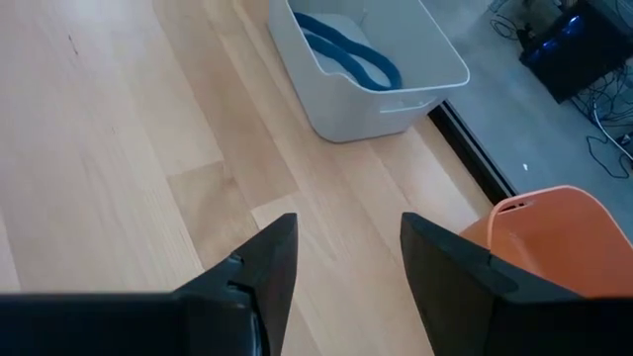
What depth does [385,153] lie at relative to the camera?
328 millimetres

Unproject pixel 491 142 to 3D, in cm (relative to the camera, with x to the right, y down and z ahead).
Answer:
(98.3, -19.0, 179.5)

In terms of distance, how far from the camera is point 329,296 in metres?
0.24

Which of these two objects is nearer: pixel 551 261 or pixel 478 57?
pixel 551 261

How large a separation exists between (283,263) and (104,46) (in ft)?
0.96

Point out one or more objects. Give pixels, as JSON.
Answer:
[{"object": "blue band", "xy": [345, 54]}]

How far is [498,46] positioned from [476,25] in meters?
0.24

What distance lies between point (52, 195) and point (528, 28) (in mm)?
3237

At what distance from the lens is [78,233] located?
0.675 feet

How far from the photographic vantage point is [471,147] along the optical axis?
1.156 feet

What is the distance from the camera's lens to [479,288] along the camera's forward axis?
0.205 feet

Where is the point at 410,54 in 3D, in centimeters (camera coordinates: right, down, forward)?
(10.4, -13.3, 35.0)

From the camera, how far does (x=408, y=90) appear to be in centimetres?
26.2

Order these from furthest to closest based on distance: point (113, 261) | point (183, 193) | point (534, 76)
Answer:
point (534, 76)
point (183, 193)
point (113, 261)

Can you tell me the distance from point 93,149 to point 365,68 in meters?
0.28

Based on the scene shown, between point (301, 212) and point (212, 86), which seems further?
point (212, 86)

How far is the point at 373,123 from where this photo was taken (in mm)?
294

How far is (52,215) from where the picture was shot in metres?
0.21
